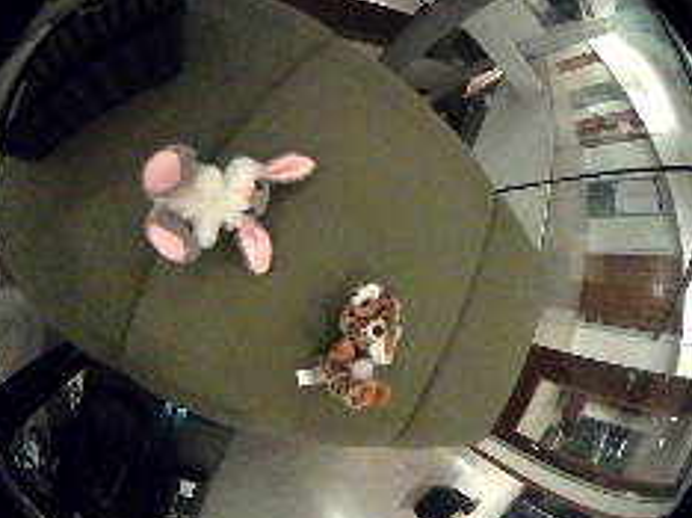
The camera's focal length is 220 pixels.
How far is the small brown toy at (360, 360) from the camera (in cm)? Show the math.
True size ≈ 14.9 cm
Edge pixels: (337, 395), (399, 305)
Size in the image = √((399 - 337)² + (395 - 305)²) = 109 px
Distance = focal length · true size / size in the image = 220 · 14.9 / 109 = 30.1 cm
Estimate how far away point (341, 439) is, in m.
0.372
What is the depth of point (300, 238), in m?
0.317
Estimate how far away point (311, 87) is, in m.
0.309
